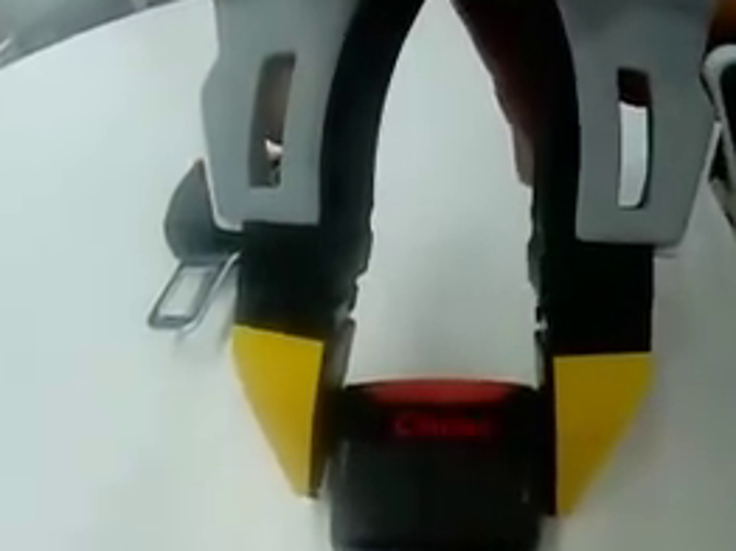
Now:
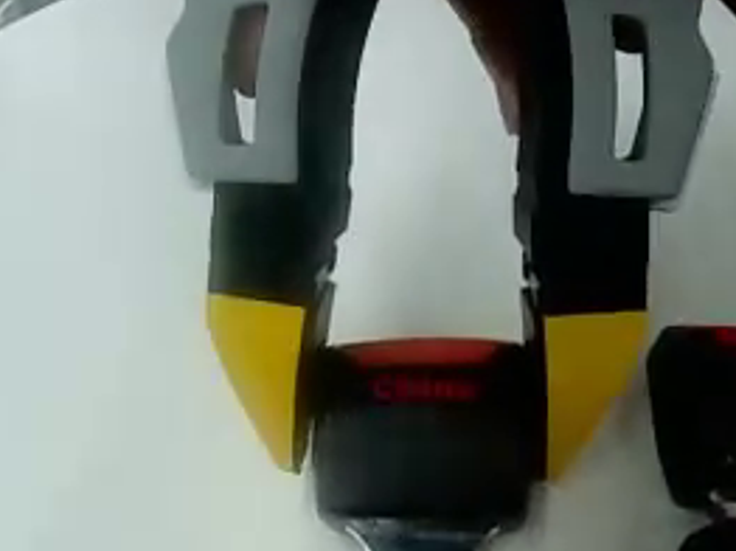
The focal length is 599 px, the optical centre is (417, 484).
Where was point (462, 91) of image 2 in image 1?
hidden
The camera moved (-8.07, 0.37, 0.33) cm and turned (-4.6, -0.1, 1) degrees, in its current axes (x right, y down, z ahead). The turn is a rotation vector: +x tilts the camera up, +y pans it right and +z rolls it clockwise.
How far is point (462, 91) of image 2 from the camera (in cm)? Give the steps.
Match in image 1: hidden, so can't triangulate
Estimated depth ≈ 21.7 cm
